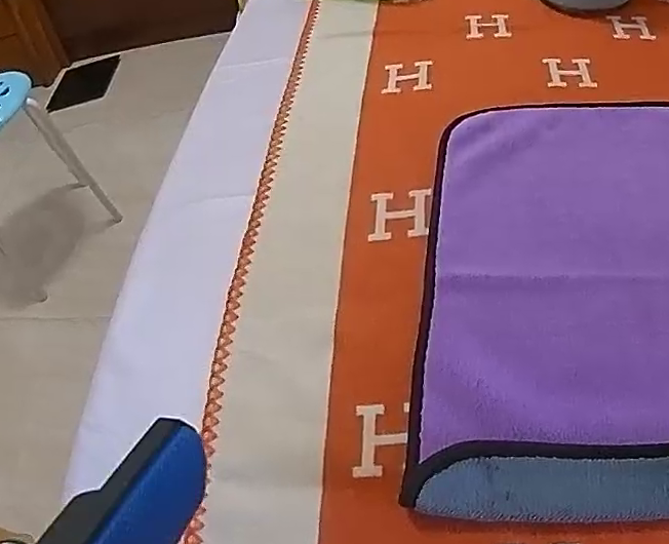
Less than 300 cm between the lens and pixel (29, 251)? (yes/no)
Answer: yes
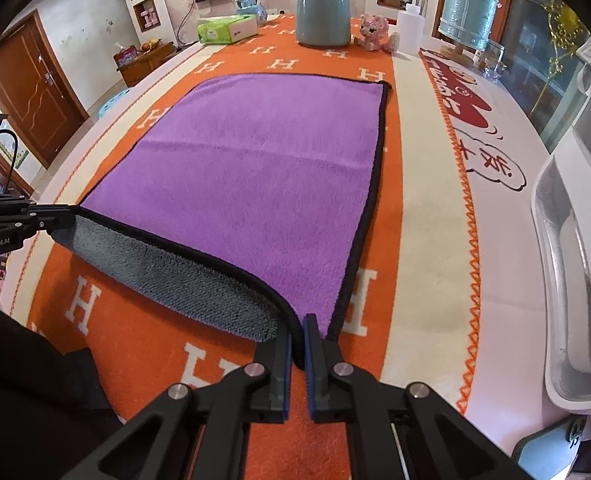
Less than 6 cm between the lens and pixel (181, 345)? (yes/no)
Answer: no
